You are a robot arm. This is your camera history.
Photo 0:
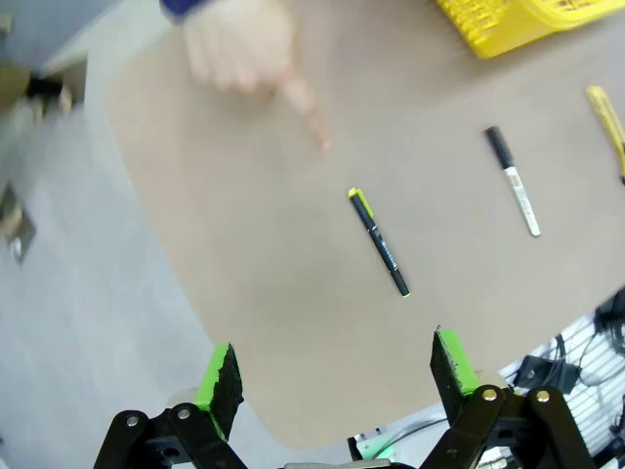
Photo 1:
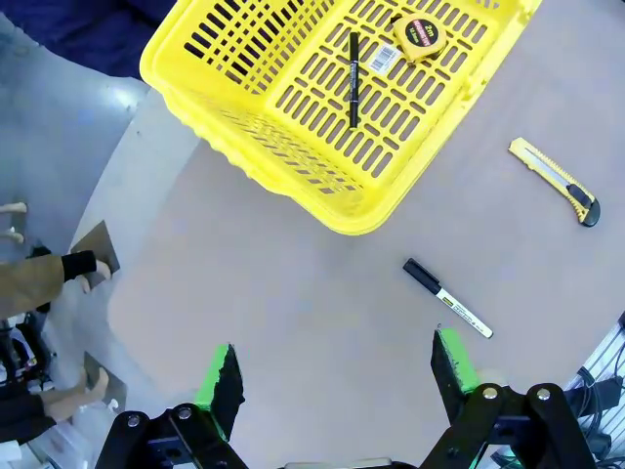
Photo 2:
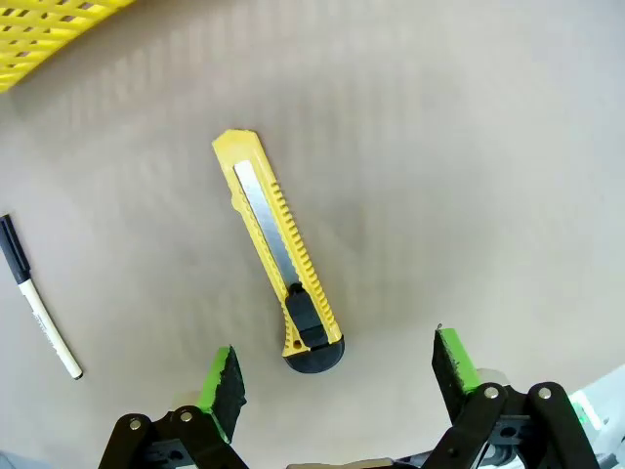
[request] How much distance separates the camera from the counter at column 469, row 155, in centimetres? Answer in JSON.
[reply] {"value_cm": 17.1}
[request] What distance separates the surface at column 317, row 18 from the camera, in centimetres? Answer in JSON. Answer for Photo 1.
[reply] {"value_cm": 38.5}
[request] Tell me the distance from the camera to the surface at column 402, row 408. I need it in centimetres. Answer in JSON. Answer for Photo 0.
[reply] {"value_cm": 40.3}
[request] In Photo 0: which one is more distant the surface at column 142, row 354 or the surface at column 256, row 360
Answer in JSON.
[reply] {"value": "surface at column 142, row 354"}
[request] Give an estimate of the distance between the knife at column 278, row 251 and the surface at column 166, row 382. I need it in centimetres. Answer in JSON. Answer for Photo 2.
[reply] {"value_cm": 13.6}
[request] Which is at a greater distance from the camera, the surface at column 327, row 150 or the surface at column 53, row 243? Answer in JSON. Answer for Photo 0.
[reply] {"value": "surface at column 53, row 243"}
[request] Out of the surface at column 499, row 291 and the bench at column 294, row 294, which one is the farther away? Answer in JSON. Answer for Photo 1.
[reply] {"value": "bench at column 294, row 294"}
